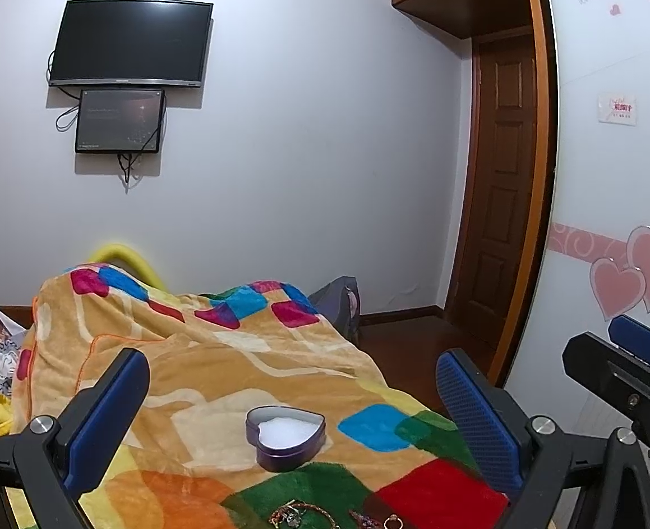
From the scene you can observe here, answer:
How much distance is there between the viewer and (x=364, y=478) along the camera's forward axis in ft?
1.10

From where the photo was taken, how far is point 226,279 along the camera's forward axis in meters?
1.71

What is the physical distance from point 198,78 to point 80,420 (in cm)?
159.5

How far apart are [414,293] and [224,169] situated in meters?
1.52

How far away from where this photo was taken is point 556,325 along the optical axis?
105.7cm

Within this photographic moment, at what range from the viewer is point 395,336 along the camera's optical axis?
2103 mm

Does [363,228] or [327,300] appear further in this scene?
[363,228]

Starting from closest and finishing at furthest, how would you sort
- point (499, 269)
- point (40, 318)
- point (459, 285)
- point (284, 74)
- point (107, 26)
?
1. point (40, 318)
2. point (107, 26)
3. point (284, 74)
4. point (499, 269)
5. point (459, 285)

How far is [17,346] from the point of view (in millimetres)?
556

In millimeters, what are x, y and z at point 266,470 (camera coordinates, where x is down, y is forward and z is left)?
(240, 347, 62)

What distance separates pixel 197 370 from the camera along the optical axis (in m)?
0.50

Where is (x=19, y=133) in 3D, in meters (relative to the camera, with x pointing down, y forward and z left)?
(-0.596, 1.020, 1.381)

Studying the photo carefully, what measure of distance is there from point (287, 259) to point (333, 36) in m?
1.26

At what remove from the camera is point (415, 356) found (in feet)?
6.18

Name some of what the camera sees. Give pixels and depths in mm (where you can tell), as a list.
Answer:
- small ring [393, 525]
- beaded bracelet [302, 524]
- purple pendant [367, 524]: 275 mm
- purple heart-shaped tin [285, 436]: 383 mm
- TV [131, 43]: 1107 mm
- colourful blanket [203, 358]: 529 mm

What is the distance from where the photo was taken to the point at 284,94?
157.3 cm

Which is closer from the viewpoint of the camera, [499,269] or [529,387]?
[529,387]

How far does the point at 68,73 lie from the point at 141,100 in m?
0.40
